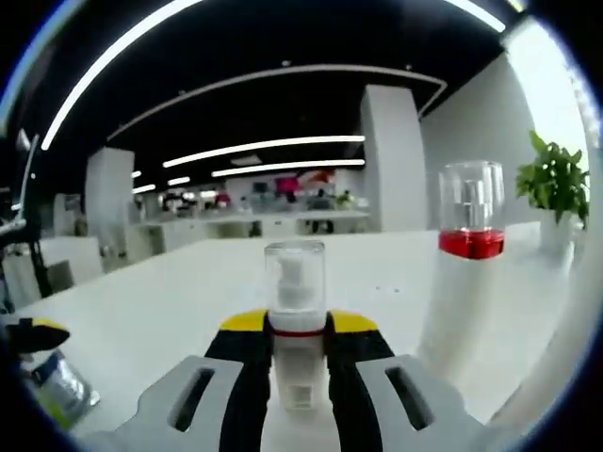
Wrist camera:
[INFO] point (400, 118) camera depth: 2.2m
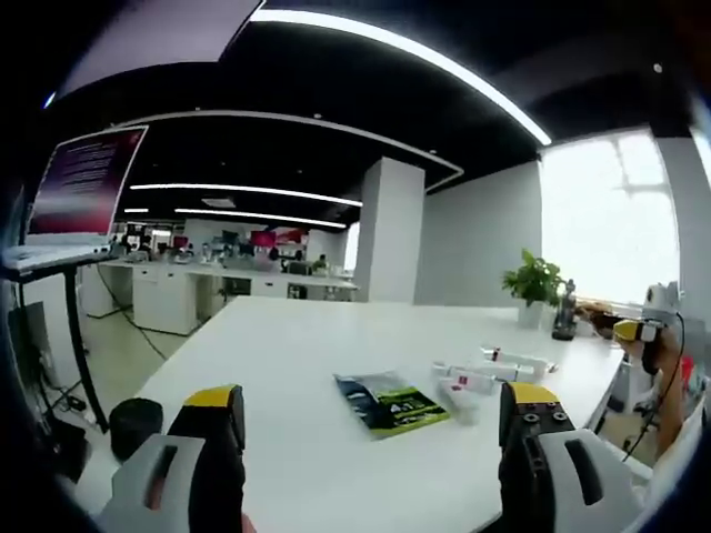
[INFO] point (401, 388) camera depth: 0.3m
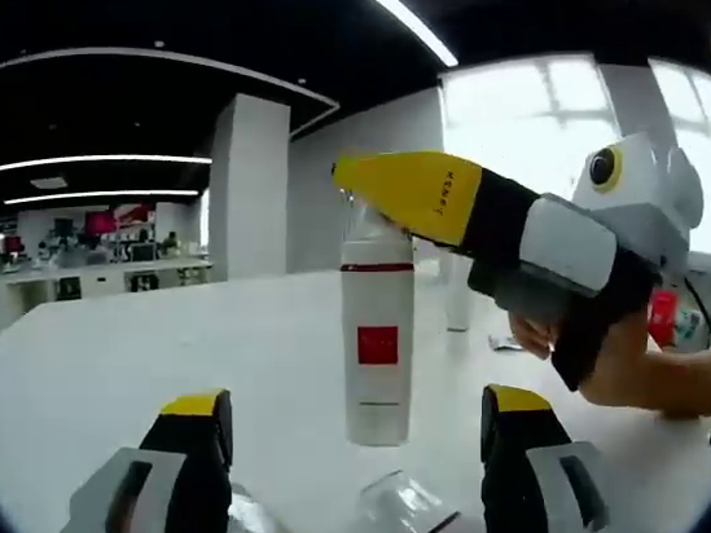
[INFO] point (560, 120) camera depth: 1.5m
